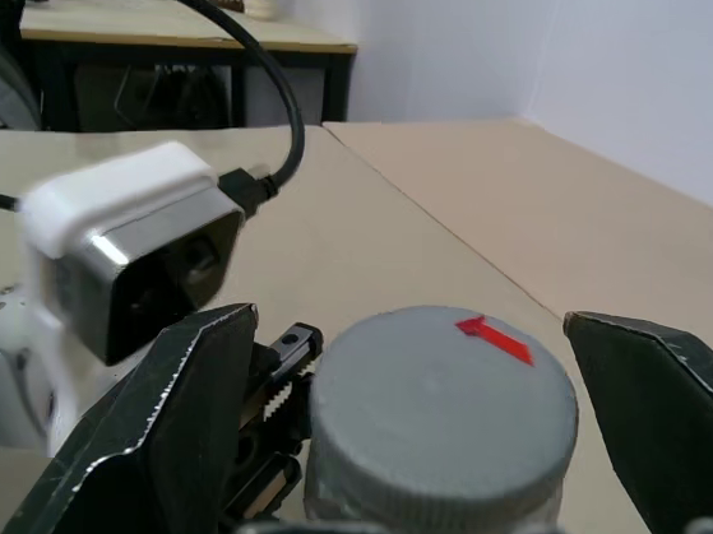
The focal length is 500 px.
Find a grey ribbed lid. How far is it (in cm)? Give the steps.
Position in the image: (439, 414)
Opposite edges: (310, 401), (571, 454)
Apparent span = √((571 − 310)² + (454 − 401)²) = 266 px
Physical span ≈ 4.1 cm
Distance = focal length × physical span ÷ apparent span = 500 × 4.1 ÷ 266 = 7.7 cm
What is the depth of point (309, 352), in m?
0.160
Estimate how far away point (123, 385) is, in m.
0.065
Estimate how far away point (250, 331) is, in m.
0.099
